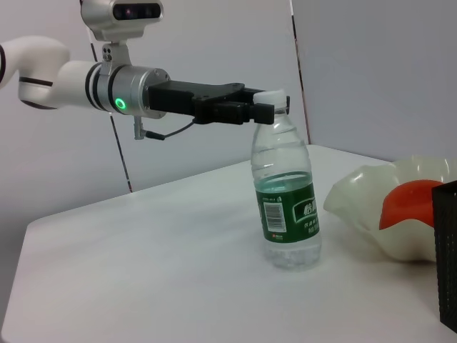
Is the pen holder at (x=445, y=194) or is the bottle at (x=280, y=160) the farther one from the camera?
bottle

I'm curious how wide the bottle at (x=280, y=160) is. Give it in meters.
0.058

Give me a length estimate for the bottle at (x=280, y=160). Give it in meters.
0.182

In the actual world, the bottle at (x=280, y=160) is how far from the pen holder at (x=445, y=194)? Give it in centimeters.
16.4

